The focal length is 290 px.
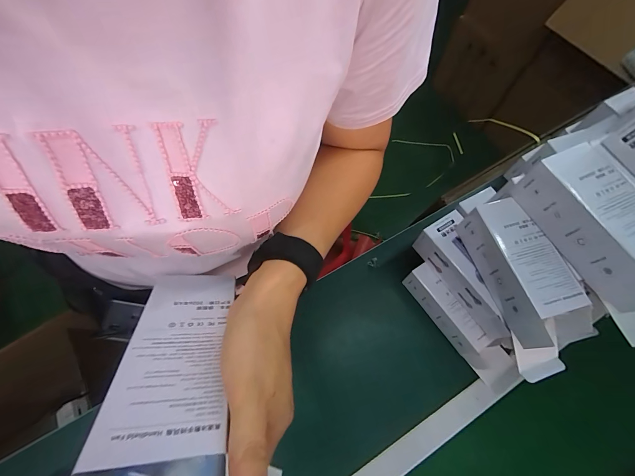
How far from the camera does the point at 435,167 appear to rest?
1680 mm

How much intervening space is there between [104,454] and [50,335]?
104.3cm

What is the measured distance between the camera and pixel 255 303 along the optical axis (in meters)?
0.20

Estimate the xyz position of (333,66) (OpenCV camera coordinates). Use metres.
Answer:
(0.009, -0.097, 0.162)

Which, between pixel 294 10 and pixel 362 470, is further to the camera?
pixel 362 470

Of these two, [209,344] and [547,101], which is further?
[547,101]

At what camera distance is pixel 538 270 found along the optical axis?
1.199 feet

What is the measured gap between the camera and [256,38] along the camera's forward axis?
0.14m

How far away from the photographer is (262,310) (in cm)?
19.2

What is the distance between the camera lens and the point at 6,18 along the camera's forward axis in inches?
4.59

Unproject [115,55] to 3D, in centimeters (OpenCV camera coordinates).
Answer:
(-9.3, -8.5, 13.2)

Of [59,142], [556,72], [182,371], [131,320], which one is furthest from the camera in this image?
[556,72]

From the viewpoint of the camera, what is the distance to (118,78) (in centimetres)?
13.7

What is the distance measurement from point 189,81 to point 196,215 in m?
0.07

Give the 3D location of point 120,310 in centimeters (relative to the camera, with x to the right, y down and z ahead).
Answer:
(-23.3, 8.6, 34.0)

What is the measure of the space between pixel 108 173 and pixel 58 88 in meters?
0.04

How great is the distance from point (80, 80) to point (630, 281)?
19.34 inches

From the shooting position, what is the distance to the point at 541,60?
4.086 ft

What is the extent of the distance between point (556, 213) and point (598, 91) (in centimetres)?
105.3

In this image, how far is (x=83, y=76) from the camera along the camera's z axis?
0.13 m

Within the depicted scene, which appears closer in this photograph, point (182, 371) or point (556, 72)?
point (182, 371)

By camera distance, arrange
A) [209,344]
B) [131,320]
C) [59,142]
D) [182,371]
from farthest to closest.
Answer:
[131,320] → [209,344] → [182,371] → [59,142]

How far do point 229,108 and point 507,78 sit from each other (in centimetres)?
178.4
